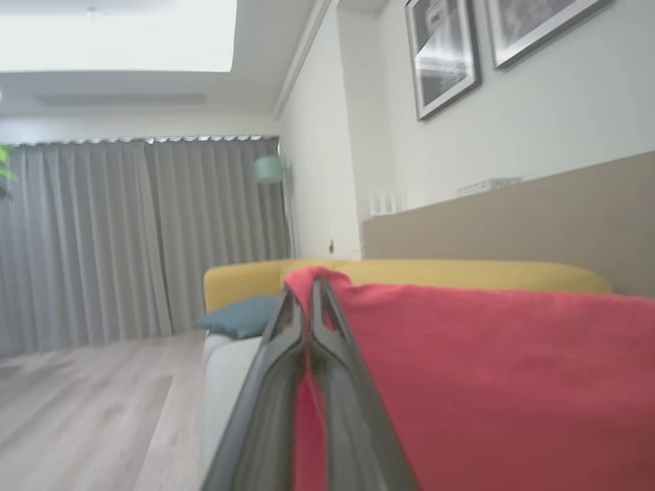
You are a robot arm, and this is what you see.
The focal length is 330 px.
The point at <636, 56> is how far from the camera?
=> 894 mm
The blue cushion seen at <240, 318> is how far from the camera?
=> 1667 mm
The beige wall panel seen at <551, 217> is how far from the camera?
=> 874 mm
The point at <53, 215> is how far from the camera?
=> 3119 mm
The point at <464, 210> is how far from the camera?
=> 1172 mm
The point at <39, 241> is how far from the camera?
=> 3066 mm
